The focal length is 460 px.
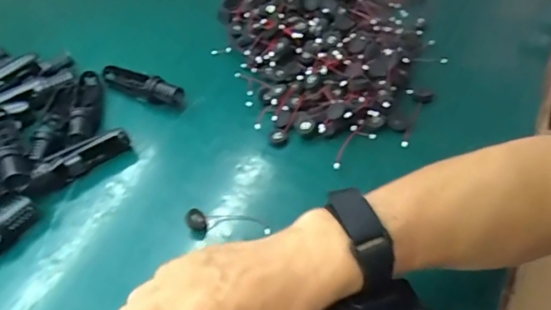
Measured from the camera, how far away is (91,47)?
111.1 cm

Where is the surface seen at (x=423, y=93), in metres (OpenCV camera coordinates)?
(0.169, -0.070, 0.529)

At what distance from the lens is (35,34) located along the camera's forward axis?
1.09 metres

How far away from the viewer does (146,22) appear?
3.539 ft

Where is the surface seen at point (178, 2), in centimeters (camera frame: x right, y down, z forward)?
(-21.8, -34.4, 104.1)

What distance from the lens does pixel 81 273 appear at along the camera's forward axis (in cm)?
42.1

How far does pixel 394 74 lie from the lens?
1.768ft

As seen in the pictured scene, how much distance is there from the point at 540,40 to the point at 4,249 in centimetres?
66.3

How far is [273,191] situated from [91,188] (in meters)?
0.20

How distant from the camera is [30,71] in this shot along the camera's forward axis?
576 mm

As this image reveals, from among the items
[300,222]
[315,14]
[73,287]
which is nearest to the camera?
[300,222]

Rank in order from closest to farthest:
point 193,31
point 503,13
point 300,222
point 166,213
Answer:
point 300,222 < point 166,213 < point 503,13 < point 193,31

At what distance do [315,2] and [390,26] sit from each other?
0.321 feet

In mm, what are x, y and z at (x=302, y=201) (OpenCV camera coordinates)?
(27, 46, 459)

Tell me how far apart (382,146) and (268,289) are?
0.27m

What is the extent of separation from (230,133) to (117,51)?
71.6 cm

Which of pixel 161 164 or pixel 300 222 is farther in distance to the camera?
pixel 161 164

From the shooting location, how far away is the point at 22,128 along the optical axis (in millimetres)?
532

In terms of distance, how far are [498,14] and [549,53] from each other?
19.2 centimetres

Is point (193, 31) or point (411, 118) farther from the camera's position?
point (193, 31)

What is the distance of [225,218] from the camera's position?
45.2cm

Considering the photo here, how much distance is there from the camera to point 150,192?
1.568ft

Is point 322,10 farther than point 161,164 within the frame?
Yes
